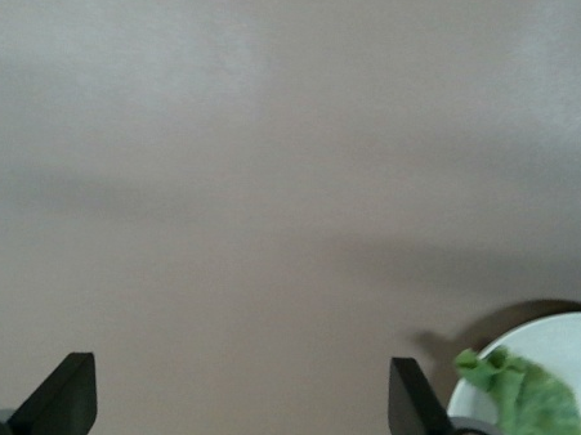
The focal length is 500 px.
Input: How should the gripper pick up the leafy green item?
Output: Close on it gently, since it looks soft and could be crushed or torn.
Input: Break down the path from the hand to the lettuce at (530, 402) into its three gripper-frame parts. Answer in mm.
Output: Right 216 mm; down 127 mm; forward 225 mm.
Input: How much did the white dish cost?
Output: The photo doesn't show what the dish cost, so I can't tell.
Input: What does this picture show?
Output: A mostly bare, pale grey-beige surface is seen from above, with two dark gripper fingers at the bottom edge and a white dish holding a leafy green item in the lower right corner.
